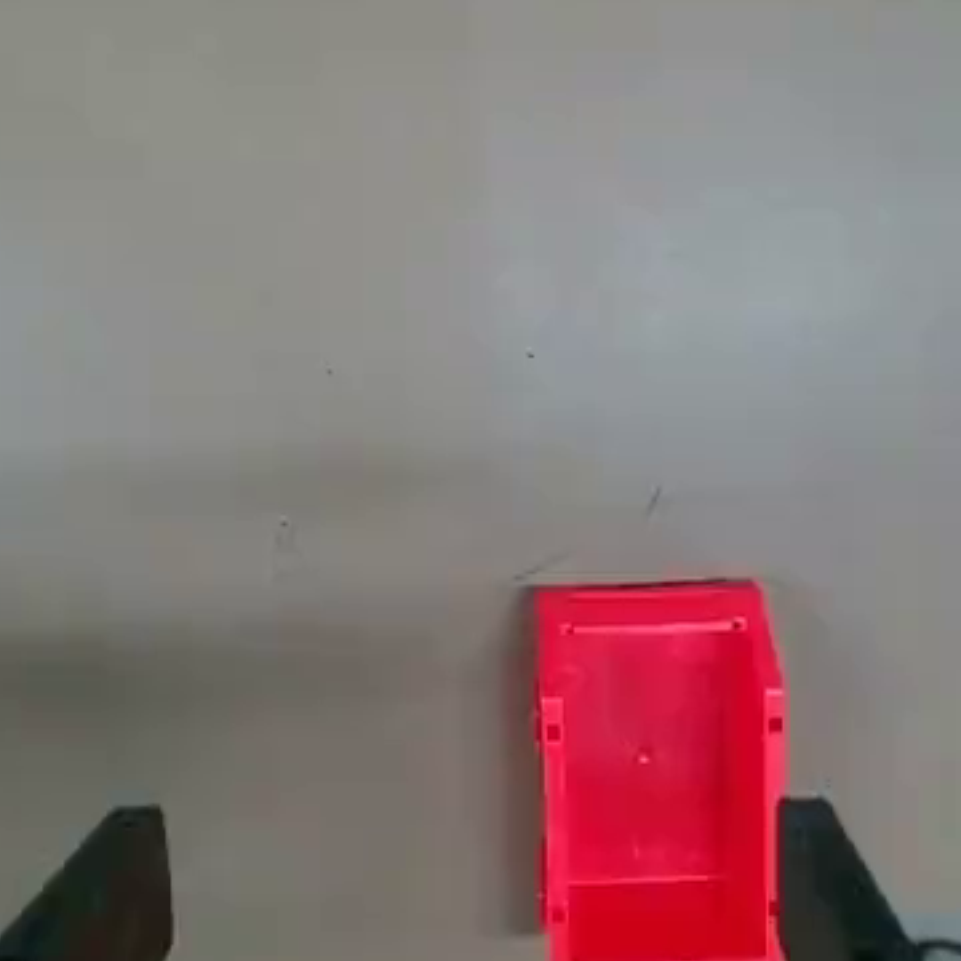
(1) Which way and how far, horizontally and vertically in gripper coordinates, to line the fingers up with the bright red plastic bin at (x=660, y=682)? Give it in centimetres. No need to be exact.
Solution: The gripper should go 7 cm right and 11 cm down.
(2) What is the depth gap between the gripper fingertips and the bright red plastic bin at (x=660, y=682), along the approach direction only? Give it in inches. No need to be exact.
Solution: Roughly 15 in ahead of the tips.
